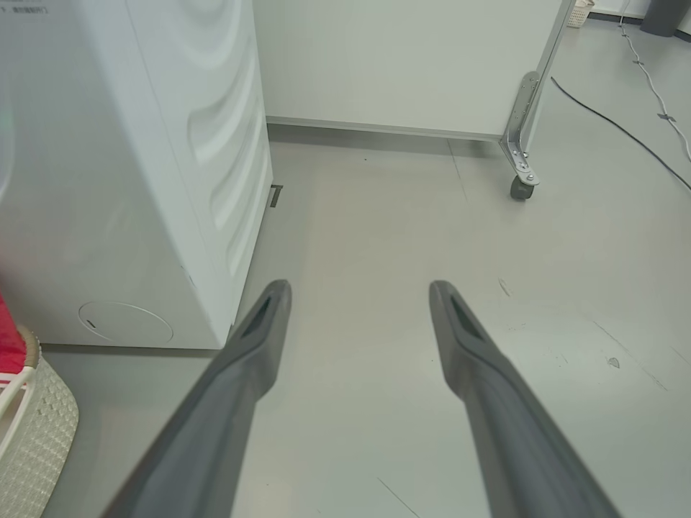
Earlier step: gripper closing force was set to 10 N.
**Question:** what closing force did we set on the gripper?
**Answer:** The gripper closing force was set to 10 N.

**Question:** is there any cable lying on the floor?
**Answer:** Yes, there are cables on the floor at the upper right.

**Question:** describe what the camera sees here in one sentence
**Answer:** Two grey gripper fingers point out over a pale grey floor, with a white appliance and a woven basket on the left and a white panel on a wheeled stand behind.

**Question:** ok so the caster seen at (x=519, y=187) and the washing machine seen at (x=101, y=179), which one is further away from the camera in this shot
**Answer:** It's the caster.

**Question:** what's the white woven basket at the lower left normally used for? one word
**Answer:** Storage

